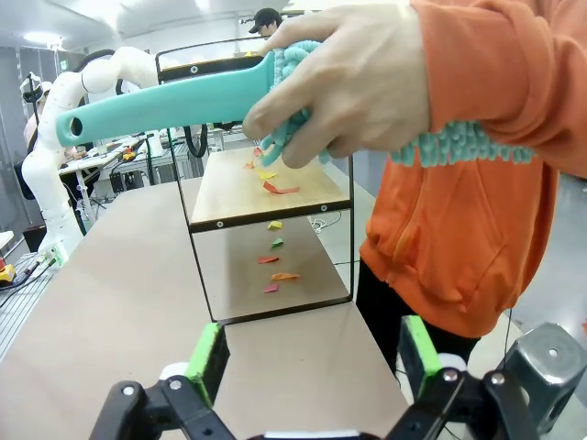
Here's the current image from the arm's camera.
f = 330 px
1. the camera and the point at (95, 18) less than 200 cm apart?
no
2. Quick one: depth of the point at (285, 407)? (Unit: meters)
~0.323 m
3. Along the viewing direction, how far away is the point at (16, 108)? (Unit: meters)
~2.614 m
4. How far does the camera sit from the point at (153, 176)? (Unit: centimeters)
~231.3 cm
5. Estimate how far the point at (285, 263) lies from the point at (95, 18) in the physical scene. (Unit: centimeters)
~467.5 cm
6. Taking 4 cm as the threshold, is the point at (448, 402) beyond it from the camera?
yes
